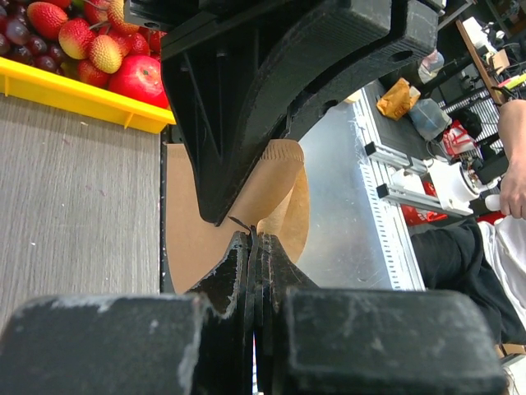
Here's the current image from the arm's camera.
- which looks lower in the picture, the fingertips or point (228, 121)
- the fingertips
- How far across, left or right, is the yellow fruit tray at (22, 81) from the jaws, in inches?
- left 9.6 in
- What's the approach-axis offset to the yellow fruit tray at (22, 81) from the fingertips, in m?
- 0.225 m
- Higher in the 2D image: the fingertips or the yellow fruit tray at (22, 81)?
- the yellow fruit tray at (22, 81)
